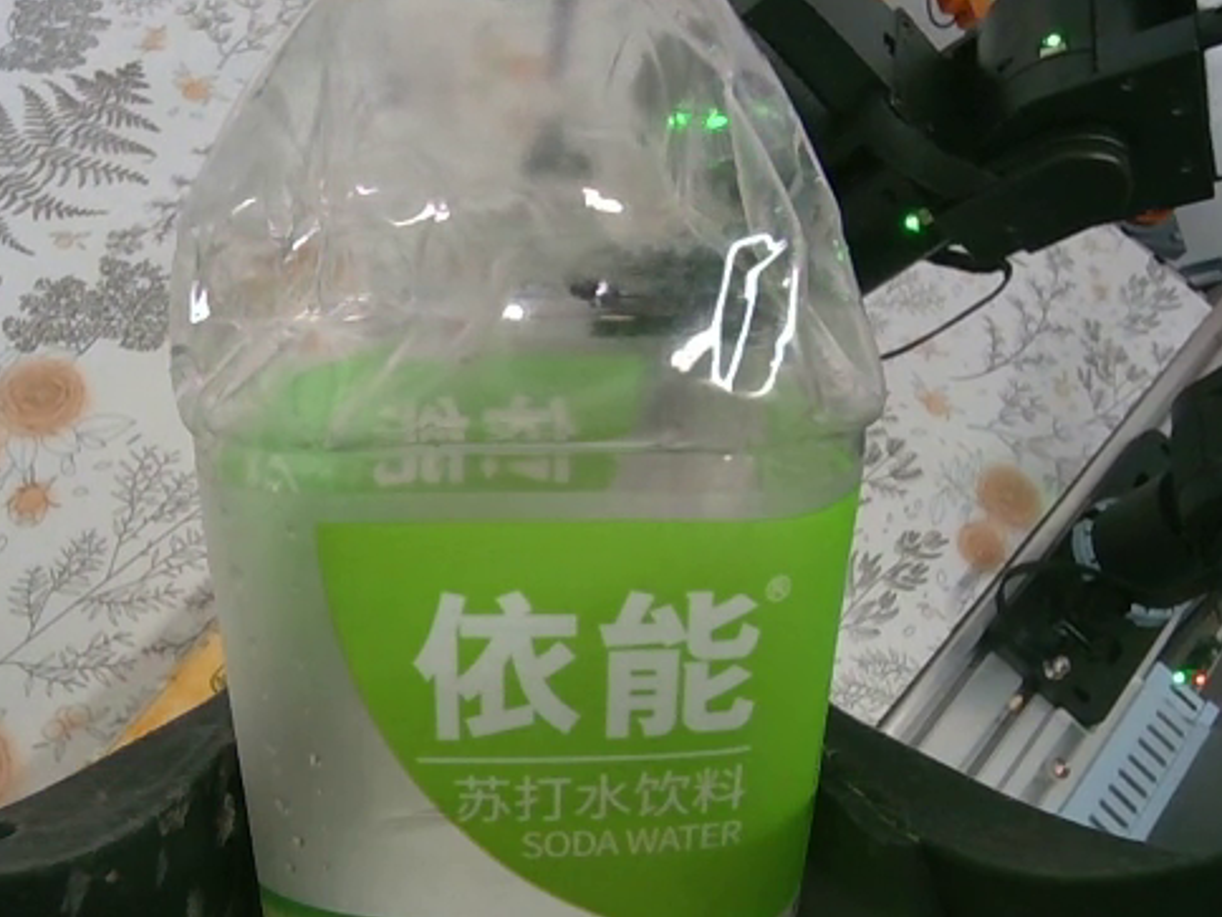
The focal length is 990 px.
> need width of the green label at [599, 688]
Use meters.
0.036 meters.
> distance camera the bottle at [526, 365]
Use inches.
2.7 inches.
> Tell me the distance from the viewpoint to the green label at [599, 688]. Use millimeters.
74 millimeters.
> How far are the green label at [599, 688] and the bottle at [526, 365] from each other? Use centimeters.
2.5 centimeters.
